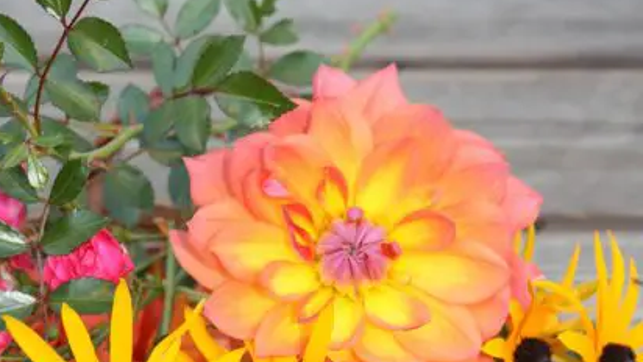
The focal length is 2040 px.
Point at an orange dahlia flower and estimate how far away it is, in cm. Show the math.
Pixel: (361, 234)
Edge pixels: (192, 191), (526, 275)
Size in the image = sqrt((526 - 192)^2 + (275 - 191)^2) = 344 px
Real size: about 10.0 cm
Distance = focal length * real size / size in the image = 2040 * 10.0 / 344 = 59.3 cm
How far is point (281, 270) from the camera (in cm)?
59.1
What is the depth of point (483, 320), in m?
0.60
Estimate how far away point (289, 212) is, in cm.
59.3
